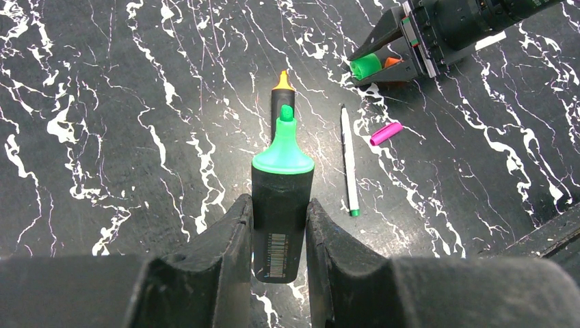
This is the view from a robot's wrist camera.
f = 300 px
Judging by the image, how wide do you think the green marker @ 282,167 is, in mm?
It measures about 26 mm.

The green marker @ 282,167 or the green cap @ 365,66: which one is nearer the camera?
The green marker is closer.

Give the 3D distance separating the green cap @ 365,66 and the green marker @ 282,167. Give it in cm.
Looks like 28.4 cm.

